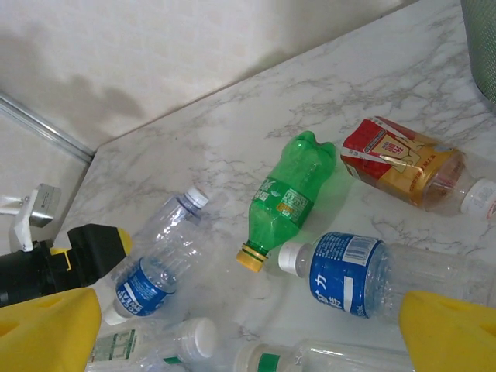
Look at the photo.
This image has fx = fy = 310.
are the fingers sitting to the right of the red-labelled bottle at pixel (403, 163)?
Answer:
nope
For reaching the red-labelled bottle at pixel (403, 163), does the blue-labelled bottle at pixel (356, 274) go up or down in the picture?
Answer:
up
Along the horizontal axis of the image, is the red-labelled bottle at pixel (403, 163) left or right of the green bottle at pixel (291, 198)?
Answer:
right
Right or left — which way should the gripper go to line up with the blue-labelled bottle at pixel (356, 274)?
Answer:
right
